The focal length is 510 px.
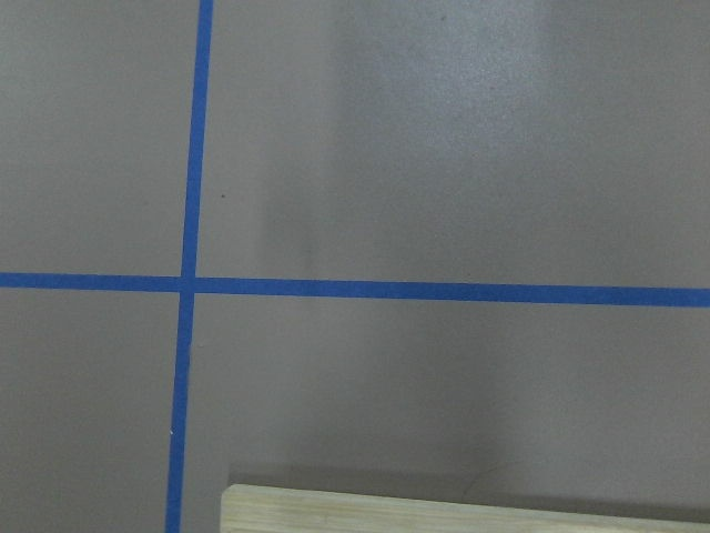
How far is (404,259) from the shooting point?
1.005 feet

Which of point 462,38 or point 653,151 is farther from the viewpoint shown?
point 462,38

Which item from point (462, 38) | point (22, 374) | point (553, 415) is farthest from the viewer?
point (22, 374)

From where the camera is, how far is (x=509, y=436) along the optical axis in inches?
11.35

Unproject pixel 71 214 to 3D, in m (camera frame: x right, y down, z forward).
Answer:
(-0.193, -0.034, 0.347)

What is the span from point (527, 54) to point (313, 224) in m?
0.163

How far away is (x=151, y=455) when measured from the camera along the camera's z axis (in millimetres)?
323

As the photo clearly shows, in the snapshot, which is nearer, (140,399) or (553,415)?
(553,415)

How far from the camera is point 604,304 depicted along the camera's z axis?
0.936 feet

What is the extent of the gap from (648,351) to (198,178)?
0.287 metres

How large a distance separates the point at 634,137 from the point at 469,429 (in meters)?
0.190

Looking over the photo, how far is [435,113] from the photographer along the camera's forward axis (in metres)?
0.310

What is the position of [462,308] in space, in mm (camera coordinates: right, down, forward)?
(61, 25, 298)

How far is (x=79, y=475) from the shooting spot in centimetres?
33.1

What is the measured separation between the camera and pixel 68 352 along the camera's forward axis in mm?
340

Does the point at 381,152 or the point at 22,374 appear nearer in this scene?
the point at 381,152

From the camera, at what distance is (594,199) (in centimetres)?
29.1

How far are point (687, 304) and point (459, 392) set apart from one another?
132mm

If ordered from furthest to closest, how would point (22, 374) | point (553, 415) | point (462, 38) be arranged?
1. point (22, 374)
2. point (462, 38)
3. point (553, 415)

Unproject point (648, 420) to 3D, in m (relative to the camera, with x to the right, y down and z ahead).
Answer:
(0.158, 0.084, 0.277)

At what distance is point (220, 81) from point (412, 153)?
0.136 metres

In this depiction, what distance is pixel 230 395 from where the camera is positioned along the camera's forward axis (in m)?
0.318
